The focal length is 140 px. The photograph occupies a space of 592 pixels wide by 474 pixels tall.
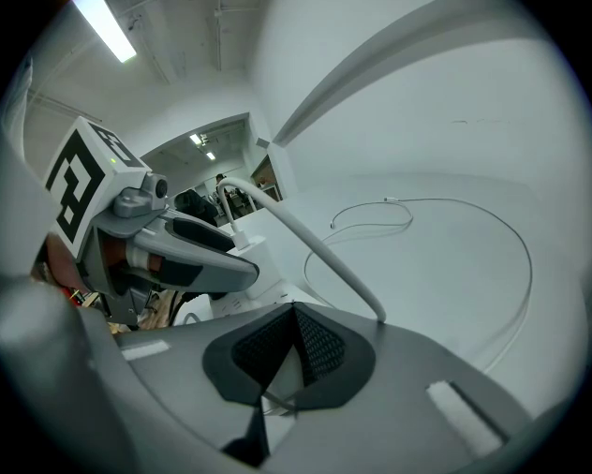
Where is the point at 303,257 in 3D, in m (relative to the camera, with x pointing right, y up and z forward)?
(0.012, -0.035, 0.241)

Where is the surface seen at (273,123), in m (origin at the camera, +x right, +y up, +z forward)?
(-0.347, 1.699, 1.745)

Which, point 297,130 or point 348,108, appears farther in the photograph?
point 297,130

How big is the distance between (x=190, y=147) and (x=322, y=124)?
16.786ft

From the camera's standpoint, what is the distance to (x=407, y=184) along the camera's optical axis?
0.416 metres

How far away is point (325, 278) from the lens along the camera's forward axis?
0.591 ft

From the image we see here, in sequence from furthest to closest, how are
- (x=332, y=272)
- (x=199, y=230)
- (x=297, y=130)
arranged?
(x=297, y=130) > (x=332, y=272) > (x=199, y=230)

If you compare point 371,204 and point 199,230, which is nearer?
point 199,230

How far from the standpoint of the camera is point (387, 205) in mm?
311

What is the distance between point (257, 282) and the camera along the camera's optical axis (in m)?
0.132

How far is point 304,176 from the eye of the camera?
1.992 metres

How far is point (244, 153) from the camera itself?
14.517 feet

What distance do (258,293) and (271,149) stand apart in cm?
267.3

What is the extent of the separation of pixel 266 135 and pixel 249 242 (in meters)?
2.691

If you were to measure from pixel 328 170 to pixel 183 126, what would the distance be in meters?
2.508

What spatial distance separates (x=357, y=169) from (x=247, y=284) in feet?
4.047

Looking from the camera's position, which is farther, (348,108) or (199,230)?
(348,108)

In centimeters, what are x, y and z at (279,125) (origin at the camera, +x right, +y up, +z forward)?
(-22.5, 150.8, 159.1)

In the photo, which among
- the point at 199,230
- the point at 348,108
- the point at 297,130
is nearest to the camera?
the point at 199,230

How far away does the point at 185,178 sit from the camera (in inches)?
163.41

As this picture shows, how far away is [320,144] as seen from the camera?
4.316ft

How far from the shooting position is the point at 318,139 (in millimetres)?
1297

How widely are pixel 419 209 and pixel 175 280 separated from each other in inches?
15.59
